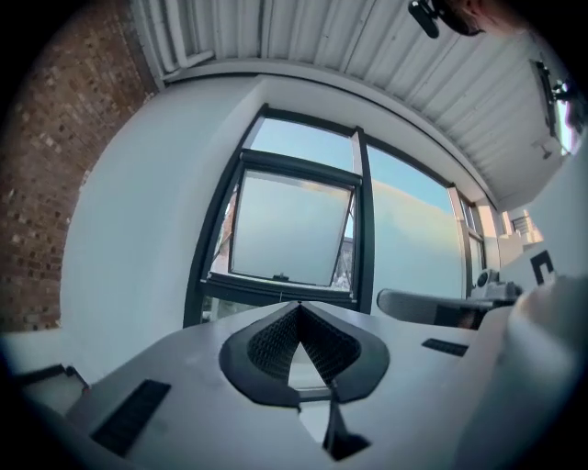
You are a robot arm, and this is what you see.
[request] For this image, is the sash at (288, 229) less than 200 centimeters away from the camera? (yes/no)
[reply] yes
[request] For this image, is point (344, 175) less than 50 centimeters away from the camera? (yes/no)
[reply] no
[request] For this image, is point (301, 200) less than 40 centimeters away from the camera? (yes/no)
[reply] no
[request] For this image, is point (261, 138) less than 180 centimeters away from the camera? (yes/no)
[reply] yes
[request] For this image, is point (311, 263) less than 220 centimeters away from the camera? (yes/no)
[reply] yes
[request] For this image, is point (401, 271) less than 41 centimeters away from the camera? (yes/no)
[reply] no
